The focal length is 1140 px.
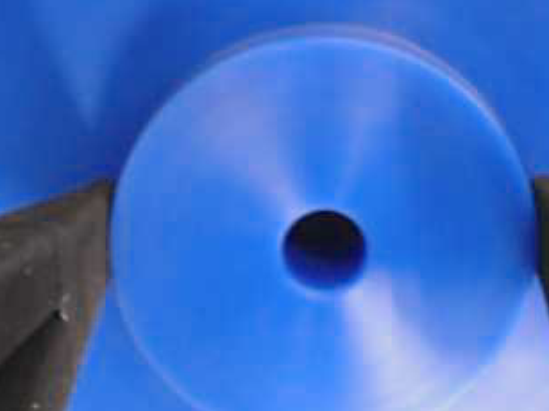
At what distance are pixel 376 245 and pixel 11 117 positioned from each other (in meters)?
0.057

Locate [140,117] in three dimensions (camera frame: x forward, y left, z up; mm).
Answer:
(169, 20, 13)

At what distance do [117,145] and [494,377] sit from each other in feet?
0.219

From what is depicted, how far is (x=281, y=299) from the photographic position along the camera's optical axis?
17.4cm

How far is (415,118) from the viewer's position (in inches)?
6.64

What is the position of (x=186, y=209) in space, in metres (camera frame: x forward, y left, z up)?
(0.172, 0.013, -0.001)

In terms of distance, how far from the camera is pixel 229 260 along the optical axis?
0.174 m

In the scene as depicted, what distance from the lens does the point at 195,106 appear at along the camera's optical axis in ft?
0.557

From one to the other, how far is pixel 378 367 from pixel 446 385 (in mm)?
11

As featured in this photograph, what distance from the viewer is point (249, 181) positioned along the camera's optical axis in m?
0.171

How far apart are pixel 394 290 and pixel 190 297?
0.031m

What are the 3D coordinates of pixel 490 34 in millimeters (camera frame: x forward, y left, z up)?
(160, -31, 24)

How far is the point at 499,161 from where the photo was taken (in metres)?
0.168

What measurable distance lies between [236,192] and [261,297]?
17 mm

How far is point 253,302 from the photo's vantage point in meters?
0.175

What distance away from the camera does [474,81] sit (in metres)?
0.162

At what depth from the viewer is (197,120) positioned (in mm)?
170
